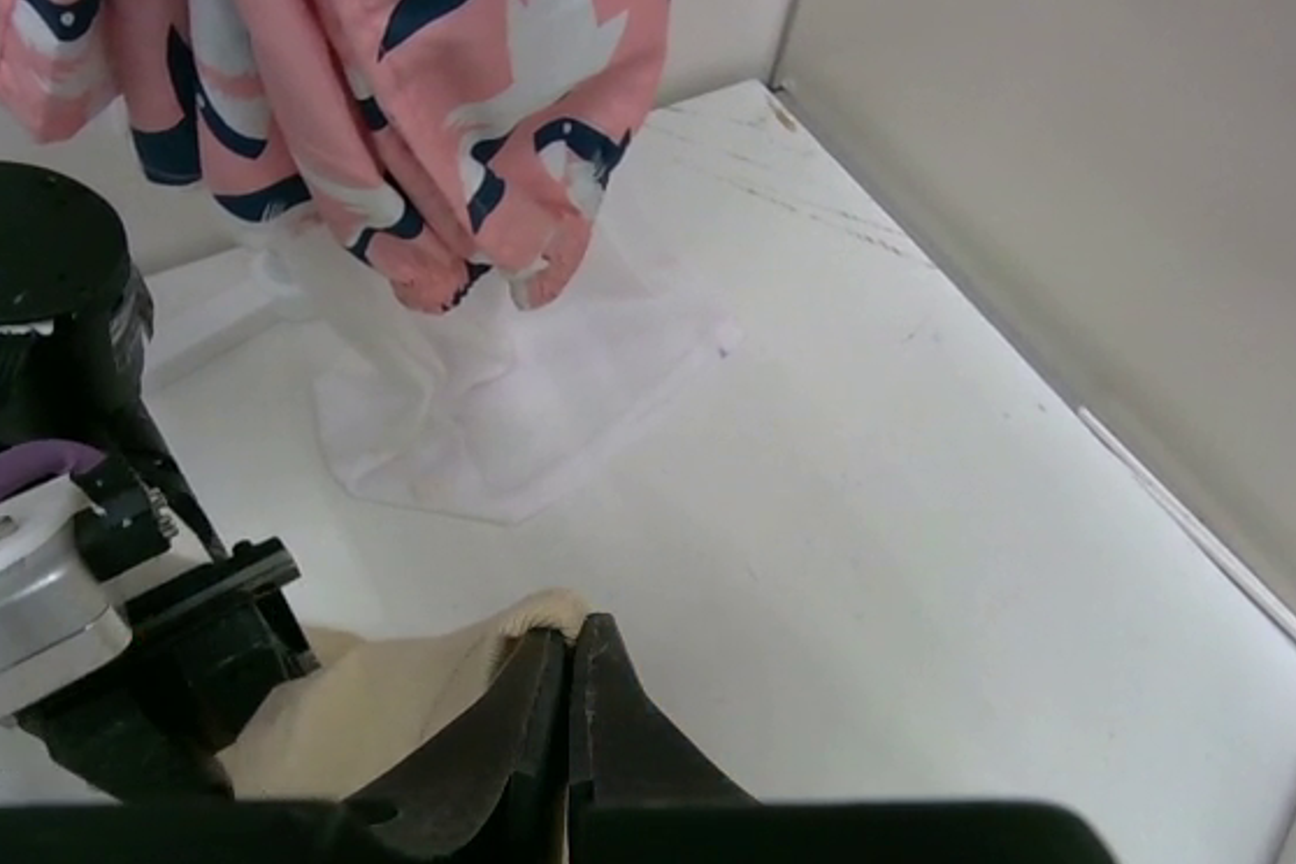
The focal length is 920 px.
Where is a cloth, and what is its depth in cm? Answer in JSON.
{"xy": [444, 105], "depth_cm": 28.3}
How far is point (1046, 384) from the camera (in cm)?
65.0
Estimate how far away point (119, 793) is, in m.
0.241
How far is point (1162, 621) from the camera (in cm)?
56.4
